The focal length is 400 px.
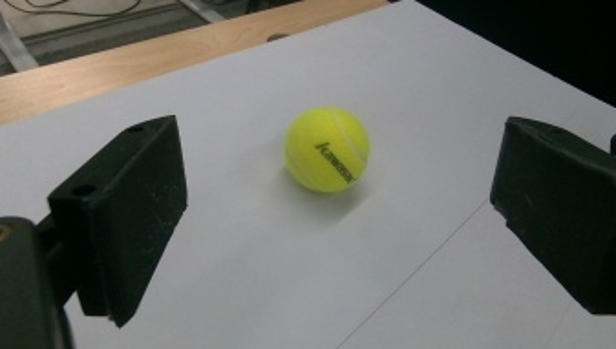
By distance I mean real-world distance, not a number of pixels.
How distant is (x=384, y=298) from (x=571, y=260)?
199 millimetres

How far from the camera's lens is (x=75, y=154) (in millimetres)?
314

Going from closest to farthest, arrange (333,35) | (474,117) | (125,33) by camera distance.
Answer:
(474,117), (333,35), (125,33)

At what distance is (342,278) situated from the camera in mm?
271

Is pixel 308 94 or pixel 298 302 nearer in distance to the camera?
pixel 298 302

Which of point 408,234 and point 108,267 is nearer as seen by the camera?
point 108,267

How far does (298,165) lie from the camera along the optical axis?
0.951 ft

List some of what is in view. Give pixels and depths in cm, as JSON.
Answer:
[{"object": "ball", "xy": [328, 148], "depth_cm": 27.7}]

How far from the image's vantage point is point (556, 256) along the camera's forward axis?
3.20 inches

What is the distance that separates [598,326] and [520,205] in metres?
0.26

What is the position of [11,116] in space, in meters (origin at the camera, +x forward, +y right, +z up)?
(0.360, -0.268, 0.053)

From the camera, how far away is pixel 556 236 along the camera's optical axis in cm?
8.1

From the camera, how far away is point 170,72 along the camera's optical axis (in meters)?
0.44

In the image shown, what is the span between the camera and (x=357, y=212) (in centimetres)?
31.3

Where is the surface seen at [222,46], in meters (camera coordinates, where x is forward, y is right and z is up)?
(0.495, -0.107, 0.160)

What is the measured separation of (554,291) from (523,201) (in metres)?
0.26

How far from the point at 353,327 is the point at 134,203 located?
20.3cm

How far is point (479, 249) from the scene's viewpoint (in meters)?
0.31
